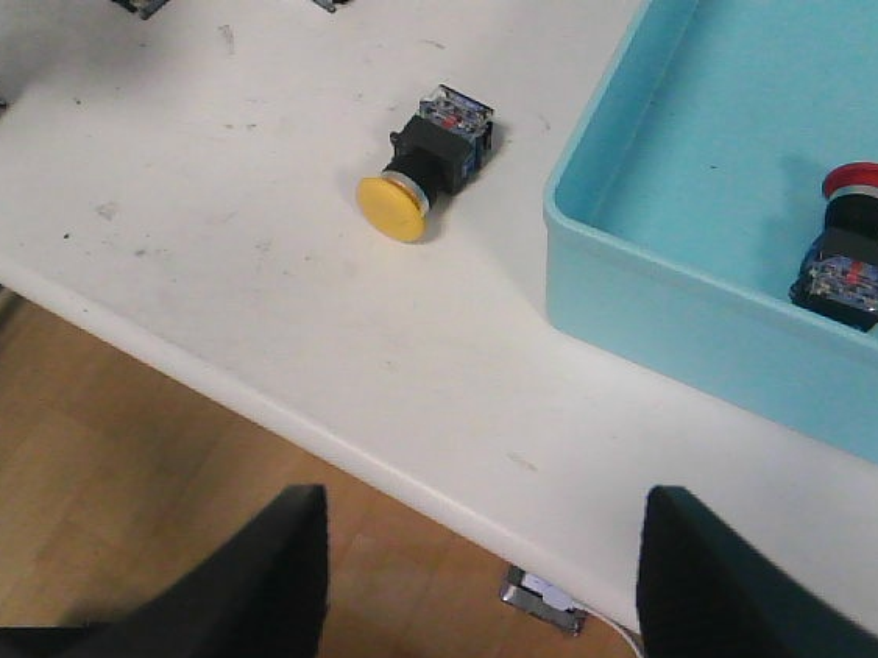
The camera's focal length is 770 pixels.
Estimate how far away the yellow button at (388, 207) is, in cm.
38.0
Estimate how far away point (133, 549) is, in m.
1.084
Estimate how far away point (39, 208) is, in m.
0.389
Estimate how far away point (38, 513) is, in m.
1.096
